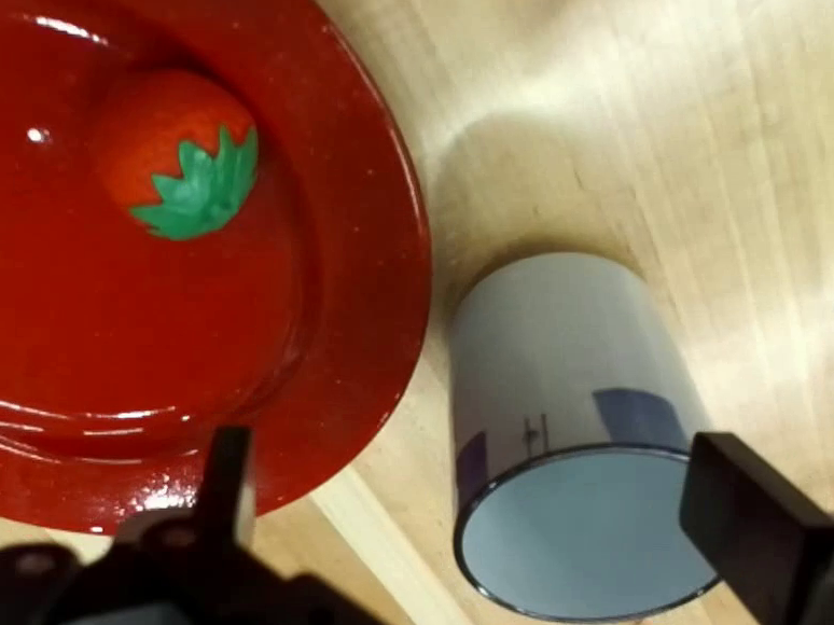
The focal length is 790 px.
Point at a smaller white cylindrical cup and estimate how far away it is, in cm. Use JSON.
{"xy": [551, 355], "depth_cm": 21.0}
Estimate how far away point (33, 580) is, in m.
0.101
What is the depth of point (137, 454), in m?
0.328
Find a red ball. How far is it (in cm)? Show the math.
Position in the image: (174, 153)
Edge pixels: (110, 98), (242, 204)
Size in the image = sqrt((242 - 110)**2 + (204 - 98)**2) = 169 px
Real size ~ 4.4 cm
Distance from the camera = focal length * real size / size in the image = 790 * 4.4 / 169 = 20.6 cm
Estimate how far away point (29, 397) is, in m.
0.319
